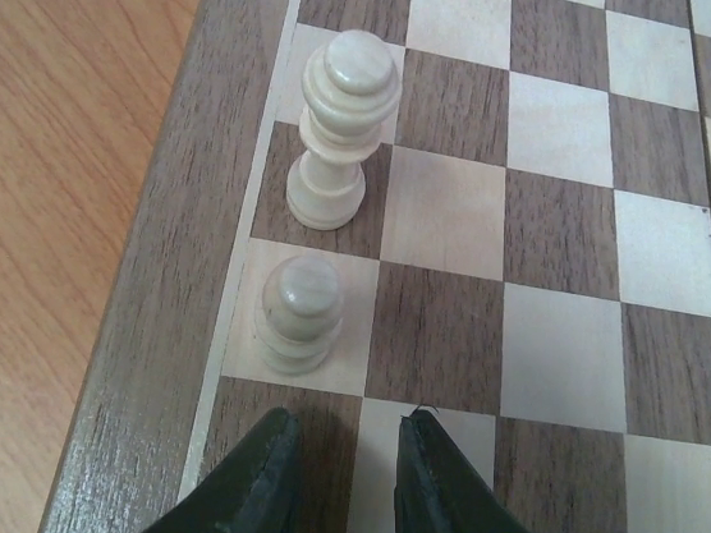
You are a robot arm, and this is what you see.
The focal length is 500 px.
* **the spot at [599, 464] z distance from camera:** 10.9cm
* **lens-to-spot at [37, 350] distance:** 11.9cm
* **the spot at [689, 468] z distance from camera:** 11.2cm
